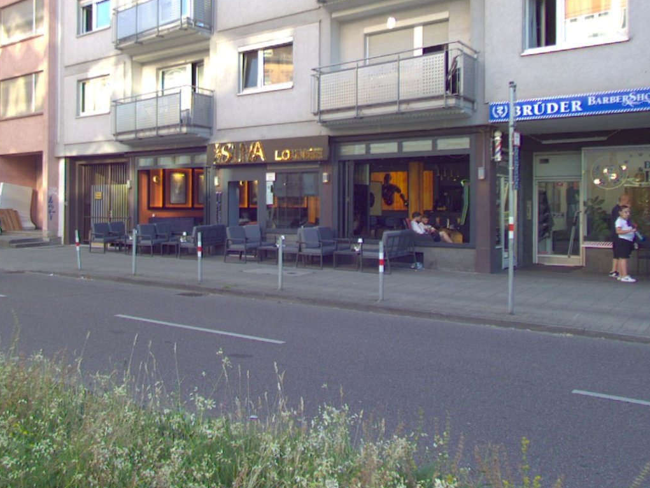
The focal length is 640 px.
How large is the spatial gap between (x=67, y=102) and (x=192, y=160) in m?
6.42

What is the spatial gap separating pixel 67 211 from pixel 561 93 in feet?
53.9

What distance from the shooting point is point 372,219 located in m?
16.6

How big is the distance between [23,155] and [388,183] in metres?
13.7

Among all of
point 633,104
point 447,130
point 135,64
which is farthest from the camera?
point 135,64

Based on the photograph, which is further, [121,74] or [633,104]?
[121,74]

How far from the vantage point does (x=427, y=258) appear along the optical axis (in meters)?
14.9

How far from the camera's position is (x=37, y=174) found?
993 inches

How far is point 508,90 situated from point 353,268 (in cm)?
503

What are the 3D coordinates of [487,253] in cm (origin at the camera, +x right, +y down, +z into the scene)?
(336, 17, 1412)

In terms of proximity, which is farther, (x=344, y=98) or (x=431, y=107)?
(x=344, y=98)

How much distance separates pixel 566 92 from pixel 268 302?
7.05 metres

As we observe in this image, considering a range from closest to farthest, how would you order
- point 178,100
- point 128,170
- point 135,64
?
point 178,100, point 135,64, point 128,170

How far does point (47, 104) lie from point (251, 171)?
9502mm

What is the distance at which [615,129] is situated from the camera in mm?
15093

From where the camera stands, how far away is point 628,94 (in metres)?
12.3

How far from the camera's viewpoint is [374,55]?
1573cm

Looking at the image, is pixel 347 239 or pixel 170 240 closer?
pixel 347 239

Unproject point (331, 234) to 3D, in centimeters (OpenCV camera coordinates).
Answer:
(12, -23, 1597)

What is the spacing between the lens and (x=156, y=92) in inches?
775

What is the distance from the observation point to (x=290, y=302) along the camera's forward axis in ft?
35.9

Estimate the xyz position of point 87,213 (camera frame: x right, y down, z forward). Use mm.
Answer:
(-8662, -1041, 22286)

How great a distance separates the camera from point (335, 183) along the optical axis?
16033 mm
